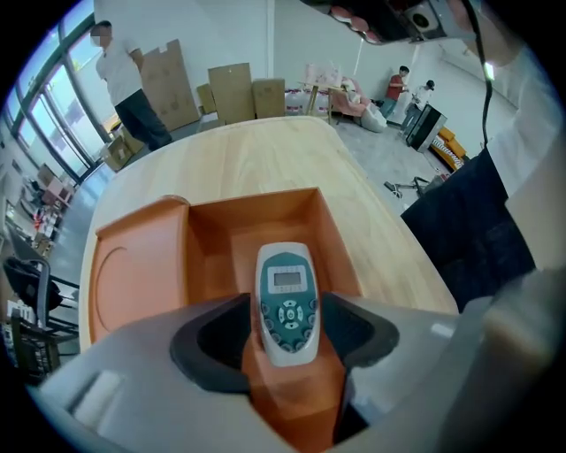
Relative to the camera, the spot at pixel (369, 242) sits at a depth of 17.2 centimeters.
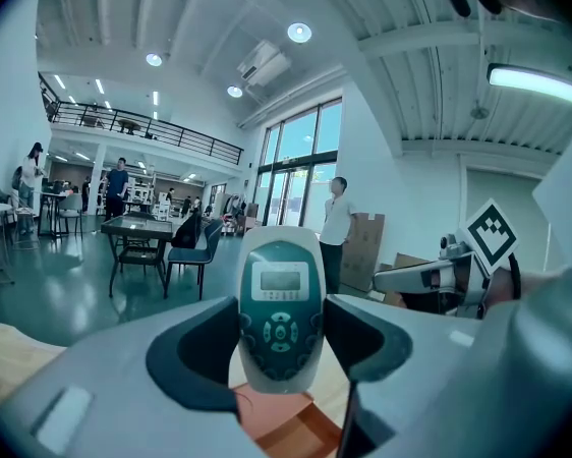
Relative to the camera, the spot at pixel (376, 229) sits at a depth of 224.5 centimeters.
